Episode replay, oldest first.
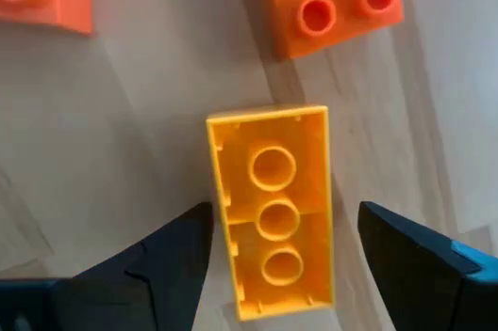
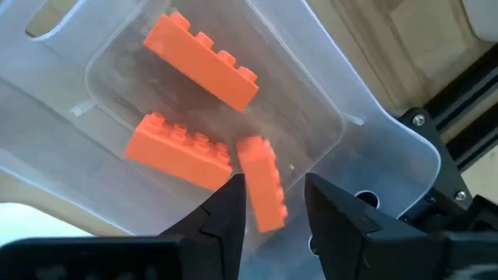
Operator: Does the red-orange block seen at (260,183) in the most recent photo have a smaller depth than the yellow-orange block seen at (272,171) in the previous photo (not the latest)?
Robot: no
